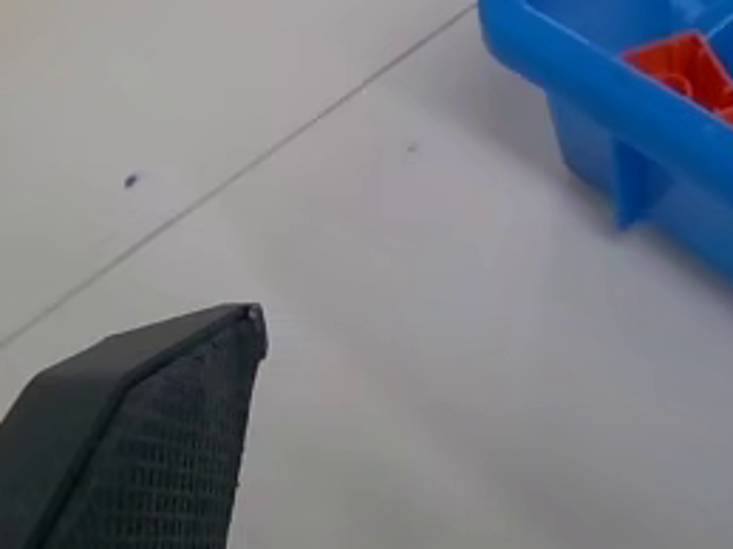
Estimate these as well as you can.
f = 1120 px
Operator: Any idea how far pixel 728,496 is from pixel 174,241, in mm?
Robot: About 158 mm apart.
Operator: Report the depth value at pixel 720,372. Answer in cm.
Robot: Around 23.9 cm.
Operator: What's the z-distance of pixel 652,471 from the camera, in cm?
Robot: About 23.0 cm from the camera.
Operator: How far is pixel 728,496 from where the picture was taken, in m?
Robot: The depth is 0.222 m.
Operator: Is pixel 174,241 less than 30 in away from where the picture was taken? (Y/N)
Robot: Y.
